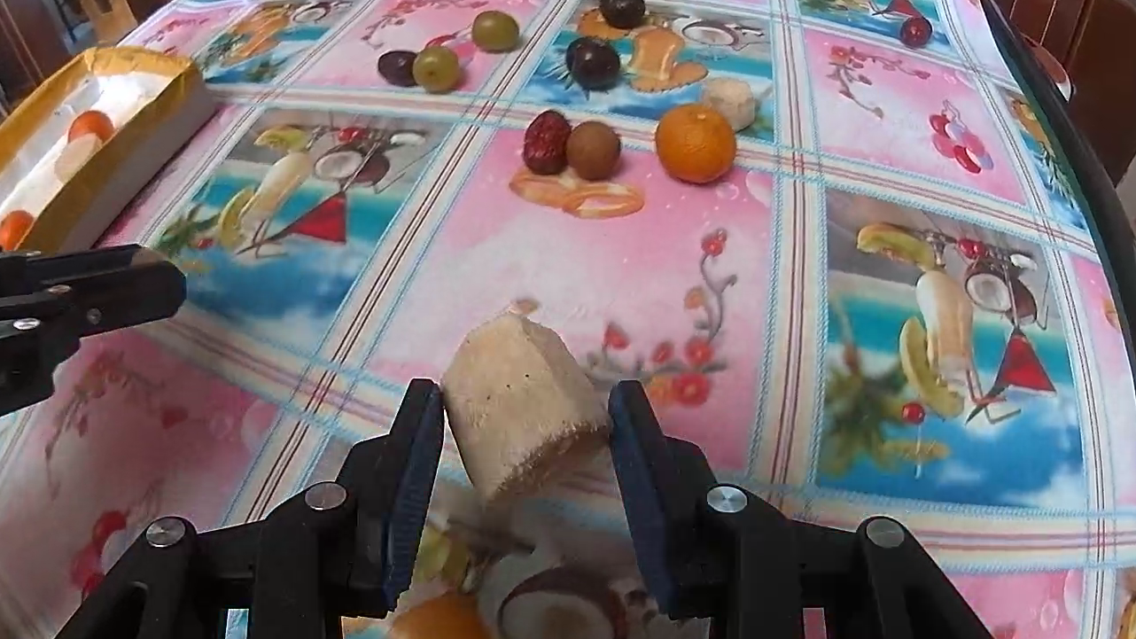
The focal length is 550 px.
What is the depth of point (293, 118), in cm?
27.1
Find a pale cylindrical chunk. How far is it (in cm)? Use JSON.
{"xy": [523, 406], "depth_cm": 10.5}
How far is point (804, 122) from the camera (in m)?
0.226
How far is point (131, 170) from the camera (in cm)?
24.0
